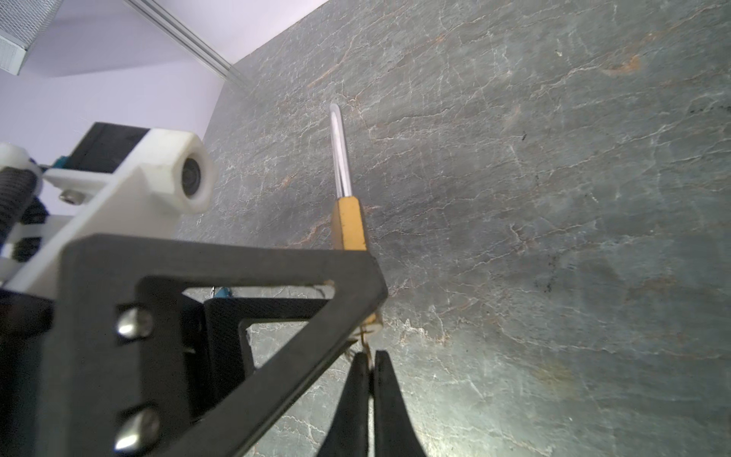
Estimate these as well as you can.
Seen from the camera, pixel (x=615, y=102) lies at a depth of one hundred eighty-six millimetres.
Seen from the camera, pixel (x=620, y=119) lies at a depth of one hundred eighty-one millimetres.
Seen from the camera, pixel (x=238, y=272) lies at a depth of seventy-four millimetres.
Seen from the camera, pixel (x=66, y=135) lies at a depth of five hundred twenty-one millimetres.
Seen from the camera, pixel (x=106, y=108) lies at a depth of five hundred sixty-seven millimetres.
